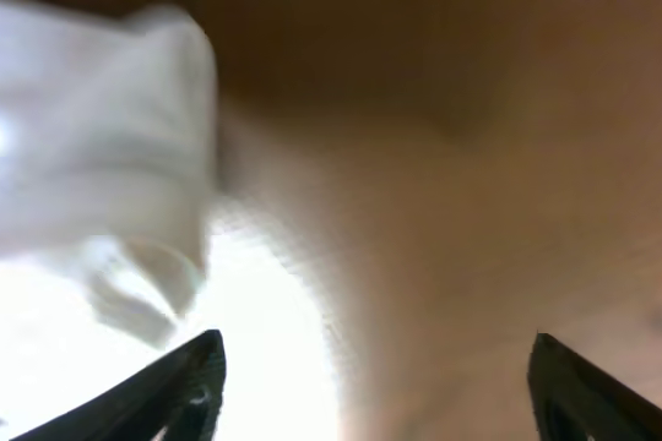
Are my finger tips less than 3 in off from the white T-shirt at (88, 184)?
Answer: nope
